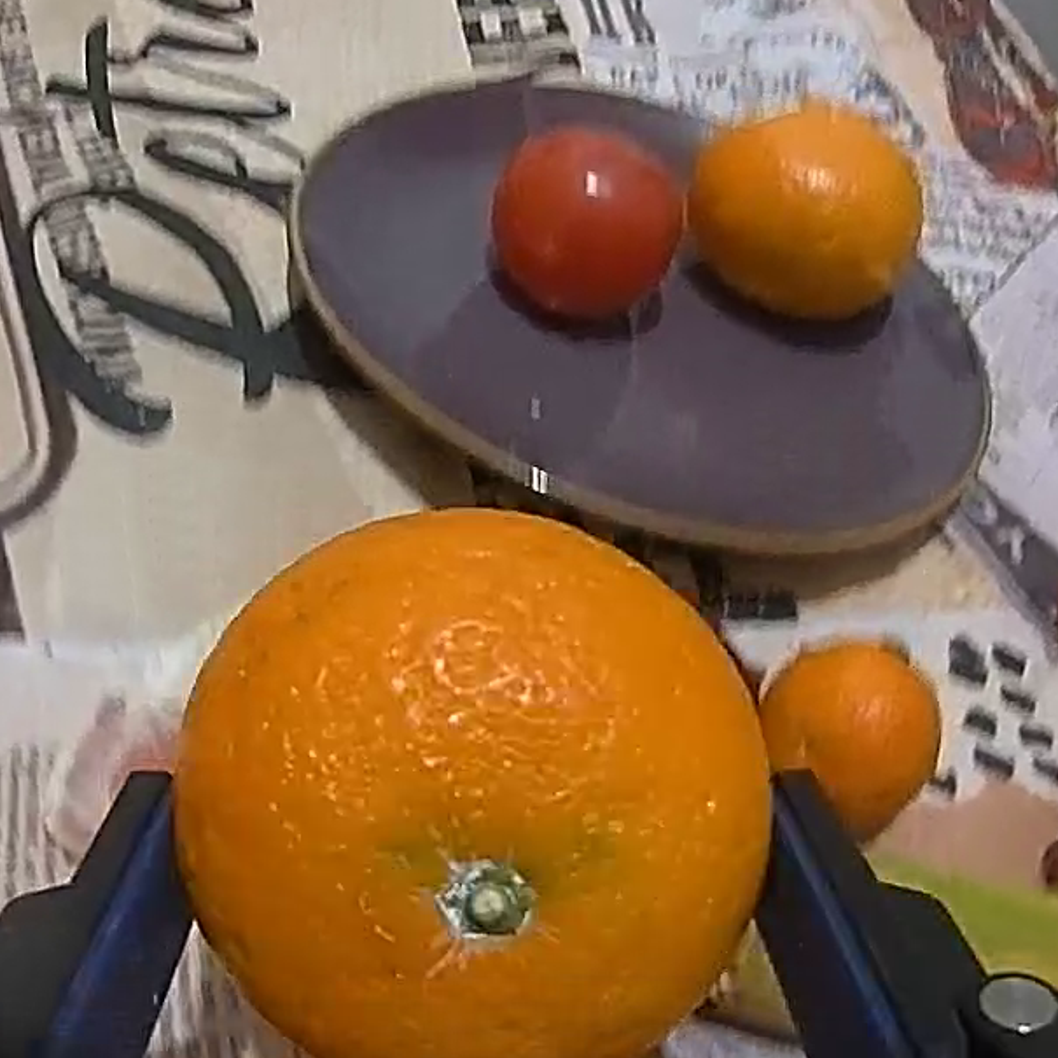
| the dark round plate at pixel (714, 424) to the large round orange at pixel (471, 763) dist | 18.9 centimeters |
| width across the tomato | 4.7 centimeters |
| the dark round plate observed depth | 26.4 centimeters |
